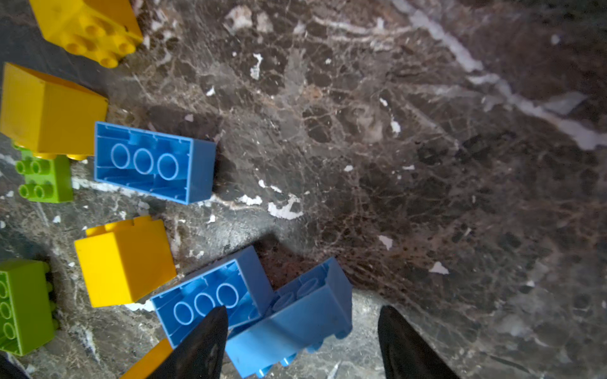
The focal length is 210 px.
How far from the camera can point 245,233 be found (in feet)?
0.43

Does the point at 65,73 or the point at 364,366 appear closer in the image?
the point at 364,366

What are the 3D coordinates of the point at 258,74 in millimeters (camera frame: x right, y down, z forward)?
(-24, -63, 117)

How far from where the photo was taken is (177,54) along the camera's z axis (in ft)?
0.42

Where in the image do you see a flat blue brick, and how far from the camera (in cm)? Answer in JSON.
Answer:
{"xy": [210, 295], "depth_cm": 11.6}

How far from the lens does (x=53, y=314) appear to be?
18.3cm

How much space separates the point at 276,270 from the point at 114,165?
11.5cm

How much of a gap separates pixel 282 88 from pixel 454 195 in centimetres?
10.1

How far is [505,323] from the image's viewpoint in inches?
4.06

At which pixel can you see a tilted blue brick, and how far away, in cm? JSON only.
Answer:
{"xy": [312, 295], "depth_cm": 9.1}

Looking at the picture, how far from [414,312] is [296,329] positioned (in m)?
0.07

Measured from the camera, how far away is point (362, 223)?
11.4cm

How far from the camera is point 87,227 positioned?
16.2cm

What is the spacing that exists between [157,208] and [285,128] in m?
0.10

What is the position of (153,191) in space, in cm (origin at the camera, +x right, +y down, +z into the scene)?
(-8.0, -0.2, 11.4)

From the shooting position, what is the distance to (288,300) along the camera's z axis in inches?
4.11

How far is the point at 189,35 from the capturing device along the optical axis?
4.89 inches

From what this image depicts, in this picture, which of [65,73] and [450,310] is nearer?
[450,310]
